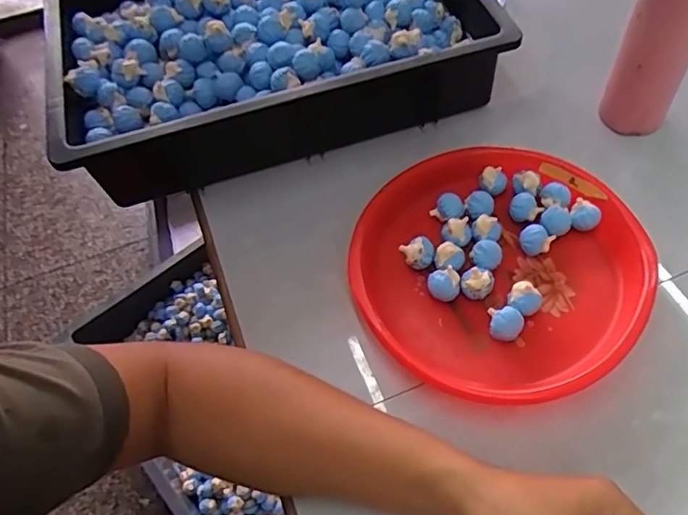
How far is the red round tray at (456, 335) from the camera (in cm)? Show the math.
Endpoints: (347, 274), (658, 276)
True size ≈ 27.8 cm
Size in the image = √((658 - 347)² + (276 - 274)²) = 311 px
Focal length ≈ 550 px
Depth = focal length × true size / size in the image = 550 × 27.8 / 311 = 49.2 cm
